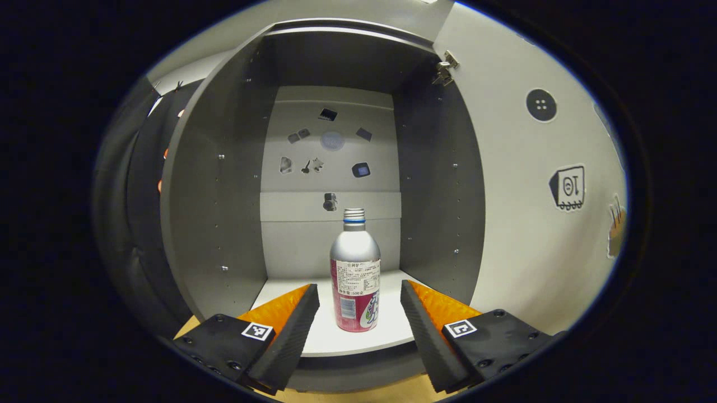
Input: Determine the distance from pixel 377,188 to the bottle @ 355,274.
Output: 29.4 cm
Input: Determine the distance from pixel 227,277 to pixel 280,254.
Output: 20.4 cm
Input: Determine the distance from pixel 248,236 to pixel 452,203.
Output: 36.6 cm
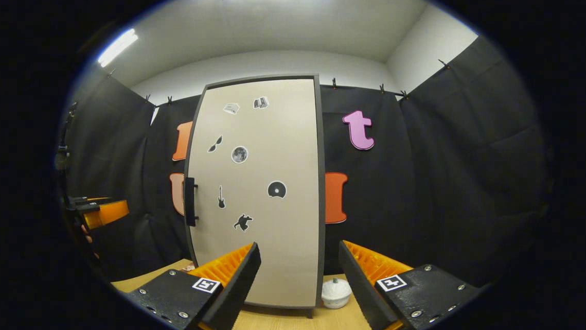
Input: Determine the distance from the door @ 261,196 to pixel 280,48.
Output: 206.2 cm
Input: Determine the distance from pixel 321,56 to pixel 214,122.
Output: 182.2 cm
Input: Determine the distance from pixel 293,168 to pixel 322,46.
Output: 207.2 cm
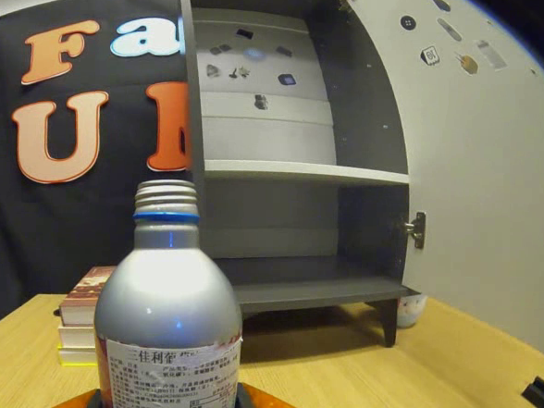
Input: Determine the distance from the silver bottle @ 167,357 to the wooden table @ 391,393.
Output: 41.6 cm
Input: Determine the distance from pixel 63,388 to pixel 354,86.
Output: 84.0 cm
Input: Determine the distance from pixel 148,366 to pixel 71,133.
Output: 83.6 cm
